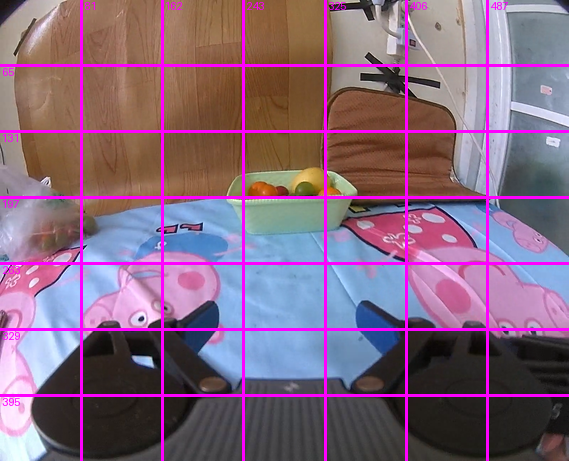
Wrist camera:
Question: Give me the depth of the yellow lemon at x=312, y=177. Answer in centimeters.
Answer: 40.5

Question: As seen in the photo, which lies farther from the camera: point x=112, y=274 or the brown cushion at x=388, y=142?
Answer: brown cushion at x=388, y=142

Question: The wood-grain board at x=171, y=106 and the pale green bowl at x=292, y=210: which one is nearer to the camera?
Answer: pale green bowl

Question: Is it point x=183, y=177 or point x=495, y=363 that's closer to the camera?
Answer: point x=495, y=363

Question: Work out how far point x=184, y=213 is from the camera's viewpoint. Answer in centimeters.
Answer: 43.0

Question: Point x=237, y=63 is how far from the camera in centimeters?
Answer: 40.8

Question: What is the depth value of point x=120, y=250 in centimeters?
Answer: 31.7

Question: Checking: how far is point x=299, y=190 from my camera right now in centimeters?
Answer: 38.6

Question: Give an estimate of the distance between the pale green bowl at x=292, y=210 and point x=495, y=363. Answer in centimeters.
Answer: 28.7

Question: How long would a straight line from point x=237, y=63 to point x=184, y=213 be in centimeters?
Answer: 30.1

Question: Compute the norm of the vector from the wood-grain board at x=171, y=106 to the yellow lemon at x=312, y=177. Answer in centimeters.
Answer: 31.6

